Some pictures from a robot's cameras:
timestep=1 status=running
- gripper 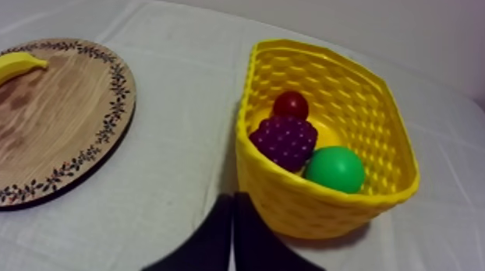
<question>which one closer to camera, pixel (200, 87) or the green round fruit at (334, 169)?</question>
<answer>The green round fruit at (334, 169)</answer>
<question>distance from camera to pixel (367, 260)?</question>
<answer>0.293 m</answer>
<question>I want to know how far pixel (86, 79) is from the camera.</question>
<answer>0.375 m</answer>
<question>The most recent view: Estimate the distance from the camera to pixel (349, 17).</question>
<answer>0.598 m</answer>
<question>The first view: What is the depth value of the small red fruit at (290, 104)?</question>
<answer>0.373 m</answer>
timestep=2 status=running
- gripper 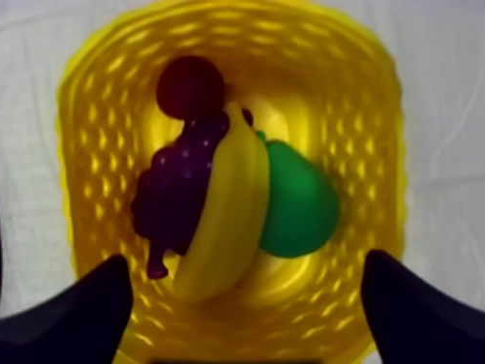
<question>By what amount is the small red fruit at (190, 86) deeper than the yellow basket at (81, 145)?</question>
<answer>0.041 m</answer>
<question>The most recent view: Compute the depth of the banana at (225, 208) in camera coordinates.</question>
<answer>0.210 m</answer>
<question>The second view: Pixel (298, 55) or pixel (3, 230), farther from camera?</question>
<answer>Pixel (3, 230)</answer>
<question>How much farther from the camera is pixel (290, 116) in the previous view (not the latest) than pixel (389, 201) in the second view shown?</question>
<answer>0.147 m</answer>
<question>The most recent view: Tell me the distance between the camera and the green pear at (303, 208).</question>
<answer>0.238 m</answer>
